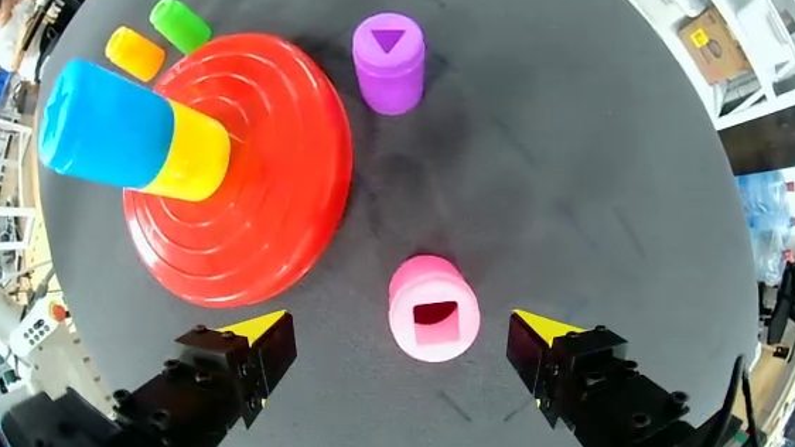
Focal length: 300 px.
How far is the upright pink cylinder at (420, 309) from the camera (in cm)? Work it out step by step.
Physical size ≈ 3.3 cm
Opposite edges: (389, 309), (478, 309)
Apparent size = 478 − 389 = 89 px
Distance = focal length × physical size / apparent size = 300 × 3.3 / 89 = 11.1 cm
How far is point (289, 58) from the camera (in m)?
0.142
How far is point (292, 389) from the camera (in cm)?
15.5
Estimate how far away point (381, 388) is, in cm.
15.7
